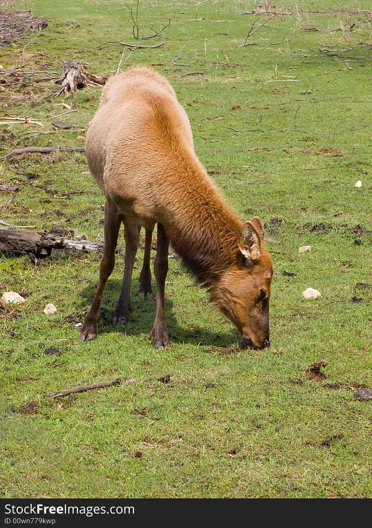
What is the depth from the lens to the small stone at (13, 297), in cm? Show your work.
Opposite edges: (1, 298), (24, 298)
Real size parallel to the image plane ≈ 24.6 cm
Size in pixels = 24 − 1 = 23 px
Focal length ≈ 1210 px
Distance from the camera = focal length × real size ÷ size in pixels = 1210 × 24.6 ÷ 23 = 1294.2 cm
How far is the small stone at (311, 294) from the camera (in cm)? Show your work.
Opposite edges: (302, 294), (320, 292)
Real size parallel to the image plane ≈ 19.9 cm
Size in pixels = √((320 − 302)² + (294 − 292)²) = 18 px
Distance from the camera = focal length × real size ÷ size in pixels = 1210 × 19.9 ÷ 18 = 1337.7 cm
